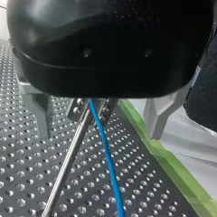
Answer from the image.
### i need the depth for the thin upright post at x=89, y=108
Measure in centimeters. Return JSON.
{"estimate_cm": 19}

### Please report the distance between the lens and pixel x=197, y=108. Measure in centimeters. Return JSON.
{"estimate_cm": 87}

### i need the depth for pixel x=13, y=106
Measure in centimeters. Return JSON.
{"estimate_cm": 40}

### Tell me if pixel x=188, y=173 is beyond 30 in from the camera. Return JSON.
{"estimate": false}

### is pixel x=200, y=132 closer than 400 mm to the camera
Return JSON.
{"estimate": false}

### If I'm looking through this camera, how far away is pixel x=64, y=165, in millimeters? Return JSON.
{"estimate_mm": 207}

